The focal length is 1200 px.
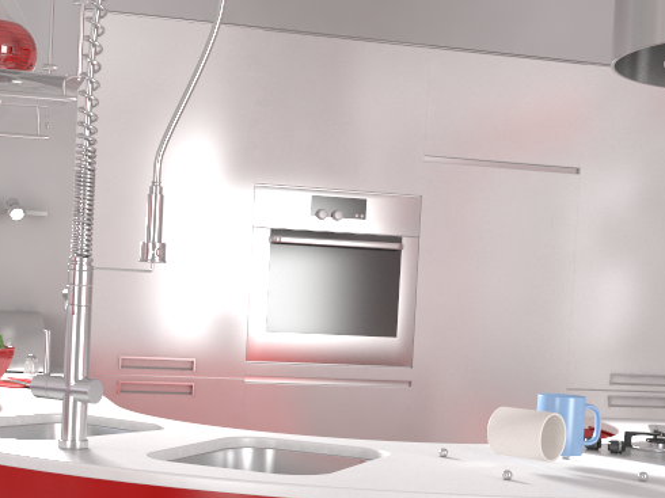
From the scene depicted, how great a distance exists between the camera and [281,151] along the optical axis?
161 inches

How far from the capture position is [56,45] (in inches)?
152

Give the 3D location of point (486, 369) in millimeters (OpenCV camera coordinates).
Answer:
(545, 430, 4292)

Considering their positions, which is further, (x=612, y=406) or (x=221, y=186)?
(x=612, y=406)

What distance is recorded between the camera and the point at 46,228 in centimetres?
383

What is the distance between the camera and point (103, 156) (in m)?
3.89

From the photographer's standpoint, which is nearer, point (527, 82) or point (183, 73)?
point (183, 73)

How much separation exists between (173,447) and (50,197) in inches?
78.4

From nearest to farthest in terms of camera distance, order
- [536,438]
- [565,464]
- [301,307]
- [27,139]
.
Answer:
[536,438], [565,464], [27,139], [301,307]

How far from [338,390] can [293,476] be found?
237 centimetres

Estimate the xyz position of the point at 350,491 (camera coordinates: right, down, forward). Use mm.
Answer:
(26, 341, 1676)

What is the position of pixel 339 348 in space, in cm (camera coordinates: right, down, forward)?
(3, 34, 413)

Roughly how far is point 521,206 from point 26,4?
6.00ft

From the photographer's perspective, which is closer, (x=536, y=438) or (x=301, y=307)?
(x=536, y=438)

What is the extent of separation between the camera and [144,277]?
3.92 m

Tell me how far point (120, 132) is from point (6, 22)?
3.57ft

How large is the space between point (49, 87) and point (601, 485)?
1716 millimetres

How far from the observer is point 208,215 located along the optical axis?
3.99 m

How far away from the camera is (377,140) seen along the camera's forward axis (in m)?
4.18

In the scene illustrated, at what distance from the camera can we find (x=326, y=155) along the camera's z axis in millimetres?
4125

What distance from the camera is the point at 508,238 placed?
4327 millimetres

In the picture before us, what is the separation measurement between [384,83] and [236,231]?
73cm

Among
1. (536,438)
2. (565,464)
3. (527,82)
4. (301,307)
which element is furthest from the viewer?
(527,82)
